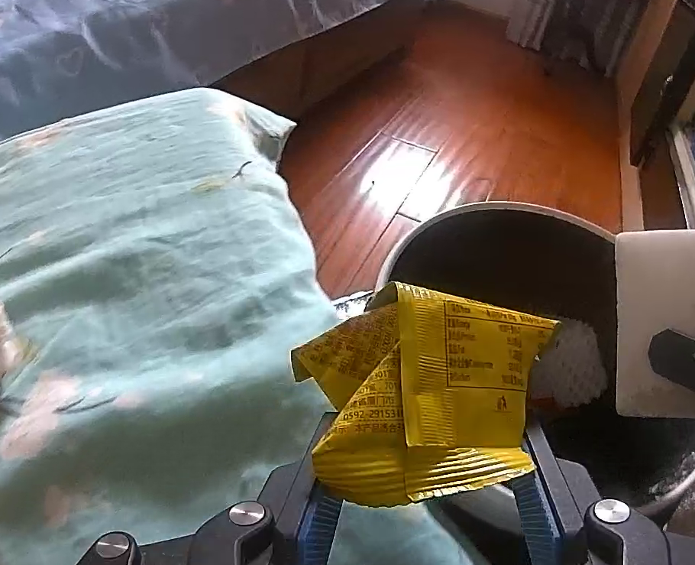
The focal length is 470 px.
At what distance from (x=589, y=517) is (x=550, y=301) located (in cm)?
26.6

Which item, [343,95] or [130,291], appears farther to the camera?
[343,95]

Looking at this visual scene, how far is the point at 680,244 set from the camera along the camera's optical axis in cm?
15.4

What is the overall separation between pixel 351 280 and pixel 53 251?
0.677 meters

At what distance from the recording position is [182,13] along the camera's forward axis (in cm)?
56.6

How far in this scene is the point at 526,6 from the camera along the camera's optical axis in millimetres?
1791

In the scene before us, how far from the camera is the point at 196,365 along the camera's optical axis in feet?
0.533

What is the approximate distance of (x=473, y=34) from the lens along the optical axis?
1.884 m

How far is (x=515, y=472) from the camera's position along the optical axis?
0.273ft

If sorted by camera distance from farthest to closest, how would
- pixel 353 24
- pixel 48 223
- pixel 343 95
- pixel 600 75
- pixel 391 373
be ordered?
1. pixel 600 75
2. pixel 343 95
3. pixel 353 24
4. pixel 48 223
5. pixel 391 373

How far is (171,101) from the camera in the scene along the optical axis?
294mm

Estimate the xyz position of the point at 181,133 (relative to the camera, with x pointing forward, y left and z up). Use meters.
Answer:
(0.266, 0.104, 0.090)

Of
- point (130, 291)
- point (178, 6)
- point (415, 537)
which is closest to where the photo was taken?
point (415, 537)

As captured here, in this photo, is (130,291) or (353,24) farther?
(353,24)

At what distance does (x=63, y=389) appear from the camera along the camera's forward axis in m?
0.152

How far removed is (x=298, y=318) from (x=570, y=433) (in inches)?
8.74

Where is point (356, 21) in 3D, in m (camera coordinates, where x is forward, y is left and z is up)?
(1.075, 0.002, 0.667)

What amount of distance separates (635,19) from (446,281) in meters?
2.001

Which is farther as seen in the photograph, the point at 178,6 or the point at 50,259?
the point at 178,6

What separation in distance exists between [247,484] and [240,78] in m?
0.791

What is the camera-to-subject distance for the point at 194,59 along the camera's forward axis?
0.637m

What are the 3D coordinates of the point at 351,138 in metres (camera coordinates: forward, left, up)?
(1.167, -0.003, 0.368)

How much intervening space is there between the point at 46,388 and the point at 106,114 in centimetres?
20.9
